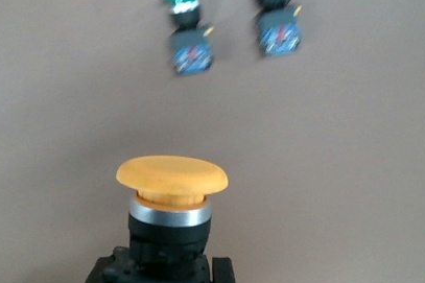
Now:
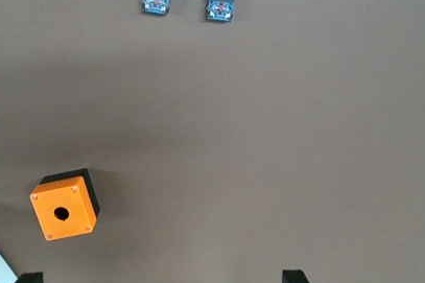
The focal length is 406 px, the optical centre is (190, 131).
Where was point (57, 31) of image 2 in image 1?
[82, 130]
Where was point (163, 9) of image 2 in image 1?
[204, 63]
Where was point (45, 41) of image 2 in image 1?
[71, 146]
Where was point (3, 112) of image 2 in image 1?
[50, 242]
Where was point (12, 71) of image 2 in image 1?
[44, 193]
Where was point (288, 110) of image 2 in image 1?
[410, 136]
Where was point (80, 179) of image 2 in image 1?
out of view
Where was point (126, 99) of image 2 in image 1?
hidden
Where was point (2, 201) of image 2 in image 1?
out of view
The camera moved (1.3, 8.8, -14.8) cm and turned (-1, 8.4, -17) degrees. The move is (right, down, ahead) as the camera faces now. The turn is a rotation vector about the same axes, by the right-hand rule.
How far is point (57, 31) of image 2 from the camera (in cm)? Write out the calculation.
Match in image 1: (82, 130)
Lens distortion: small
Corrected for the turn = (82, 130) rotated by (1, -8.4, 17) degrees = (22, 81)
Parallax in y = 81 − 31 = 50 px
Pixels from centre = 81 − 131 = -50 px
Depth = (focal length × move down − pixels from centre × move ahead) ÷ parallax = (406 × 8.8 − (-50) × (-14.8)) ÷ 50 = (3572.8 − 740) ÷ 50 = 2832.8 ÷ 50 = 56.7 cm
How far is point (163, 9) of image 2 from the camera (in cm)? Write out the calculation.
Match in image 1: (204, 63)
Lens distortion: small
Corrected for the turn = (204, 63) rotated by (1, -8.4, 17) degrees = (166, 54)
Parallax in y = 54 − 9 = 45 px
Pixels from centre = 54 − 131 = -77 px
Depth = (focal length × move down − pixels from centre × move ahead) ÷ parallax = (406 × 8.8 − (-77) × (-14.8)) ÷ 45 = (3572.8 − 1139.6) ÷ 45 = 2433.2 ÷ 45 = 54.1 cm
